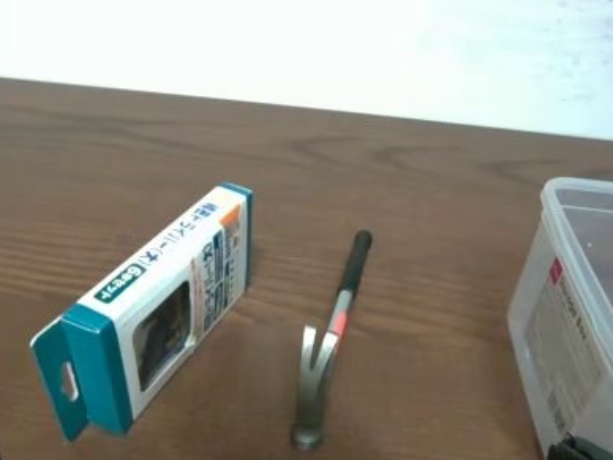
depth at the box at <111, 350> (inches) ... 9
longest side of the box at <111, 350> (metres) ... 0.14
